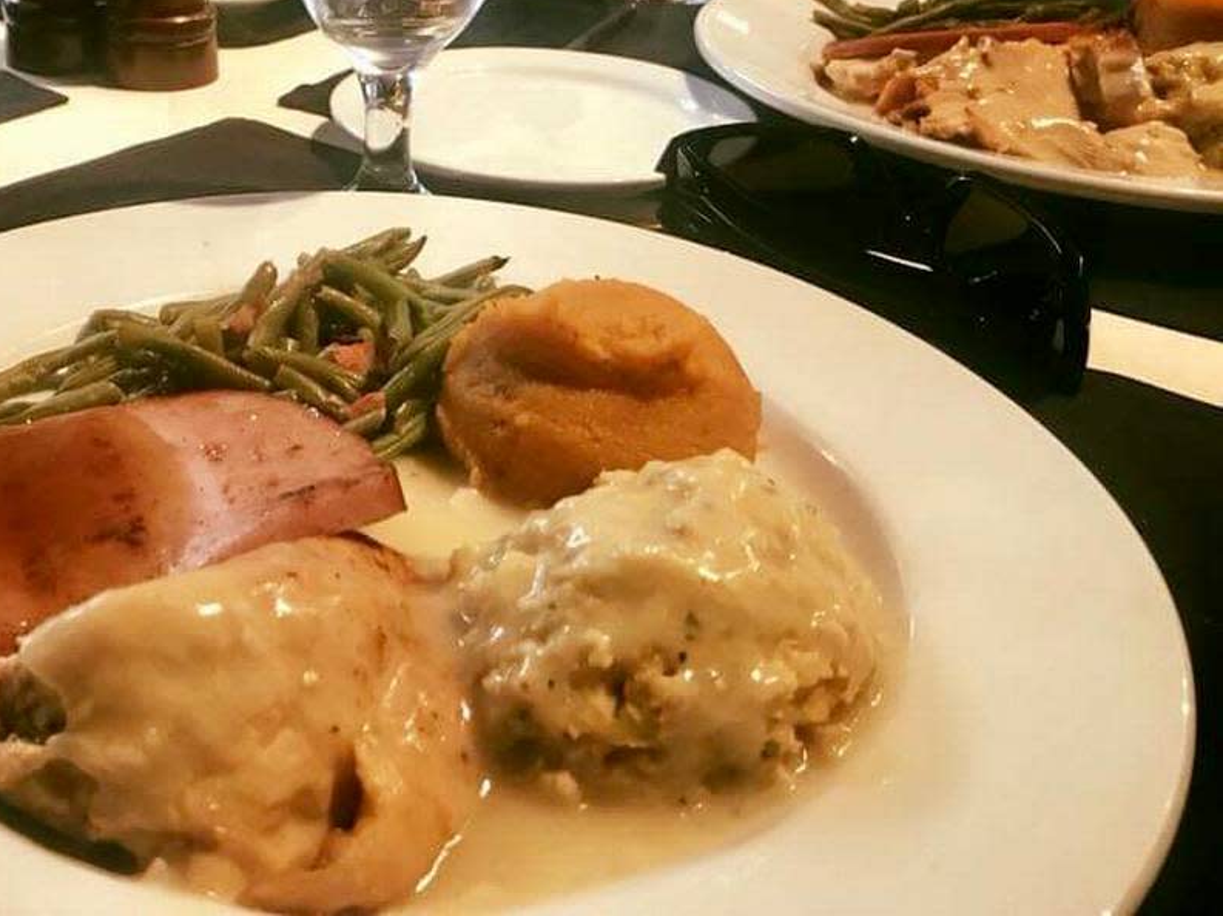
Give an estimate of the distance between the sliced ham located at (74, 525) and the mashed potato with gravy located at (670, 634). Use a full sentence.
From the sliced ham located at (74, 525) to the mashed potato with gravy located at (670, 634) it is 12.3 cm.
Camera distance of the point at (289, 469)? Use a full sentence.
From the viewpoint of this photo, the point at (289, 469) is 44.5 cm away.
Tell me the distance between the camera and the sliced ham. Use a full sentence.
The z-distance from the camera to the sliced ham is 42.5 cm.
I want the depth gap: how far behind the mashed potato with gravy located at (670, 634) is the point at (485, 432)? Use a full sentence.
Along the optical axis, the point at (485, 432) is offset behind the mashed potato with gravy located at (670, 634) by 7.7 cm.
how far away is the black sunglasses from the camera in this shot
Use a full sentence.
Looking through the camera, the black sunglasses are about 55.3 cm away.
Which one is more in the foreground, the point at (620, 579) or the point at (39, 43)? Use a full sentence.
Of the point at (620, 579) and the point at (39, 43), the camera is closer to the point at (620, 579).
